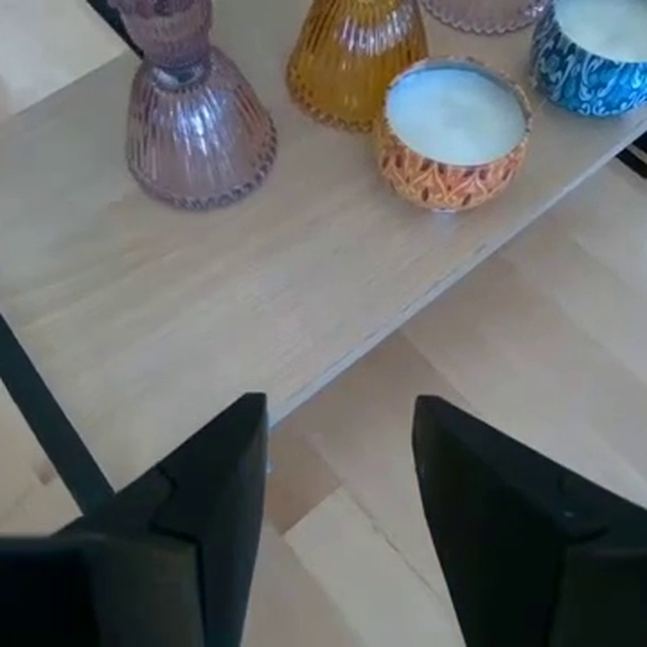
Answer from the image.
- In gripper-forward terms, how far away is the orange cup at (x=455, y=132) from the tips? In cm, please. A rough figure will do.
- Approximately 14 centimetres
- In gripper-forward terms, how far away is the stand at (x=169, y=308) from the tips? In cm, please. A rough figure will do.
- Approximately 13 centimetres
- In gripper-forward terms, how far away is the blue cup at (x=611, y=44) from the tips? In cm, please. A rough figure will do.
- Approximately 17 centimetres
- Left of the end effector or right of it, where's the blue cup at (x=611, y=44)?
- Right
- Tell me which way, left or right, the TCP should go for the orange cup at (x=455, y=132).
- Right
- What left-right shift would put the TCP in line with the stand at (x=169, y=308)? In cm, please. A rough figure will do.
- Left: 6 centimetres
- How far should the fingers shift up or down, in the wrist frame, to be in line with the blue cup at (x=611, y=44)? In cm, please. A rough figure will do.
- Up: 8 centimetres
